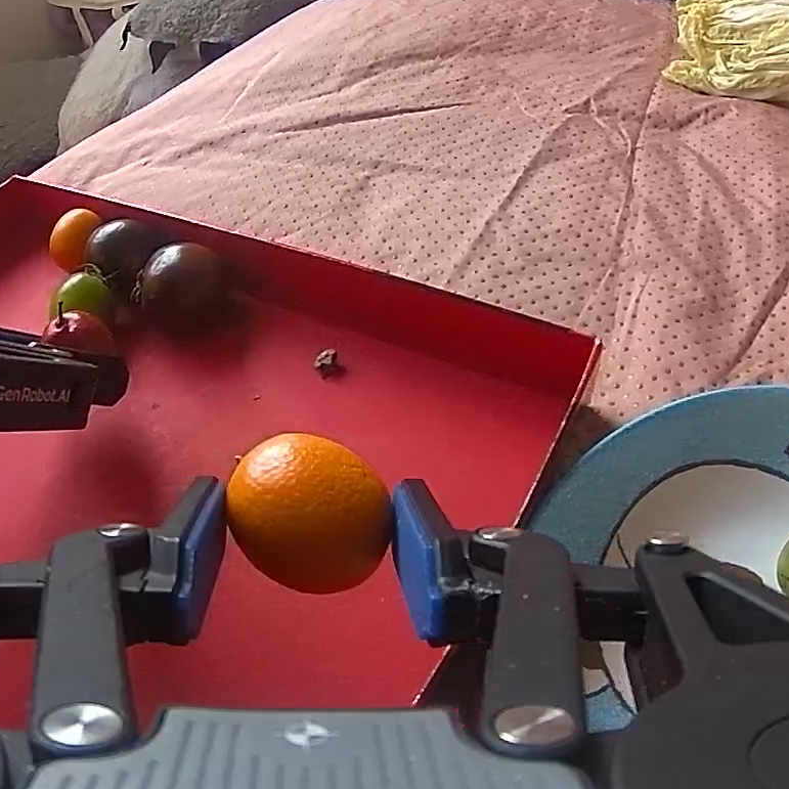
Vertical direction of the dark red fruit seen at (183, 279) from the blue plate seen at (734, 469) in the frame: up
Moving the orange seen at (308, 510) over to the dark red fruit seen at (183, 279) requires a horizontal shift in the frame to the left.
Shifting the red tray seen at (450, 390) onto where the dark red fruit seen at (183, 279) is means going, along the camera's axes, 109 millimetres to the left, 44 millimetres up and 32 millimetres forward.
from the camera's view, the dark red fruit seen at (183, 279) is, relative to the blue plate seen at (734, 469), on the left.
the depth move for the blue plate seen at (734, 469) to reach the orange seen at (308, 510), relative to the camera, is closer
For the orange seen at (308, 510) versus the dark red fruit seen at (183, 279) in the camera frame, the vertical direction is down.
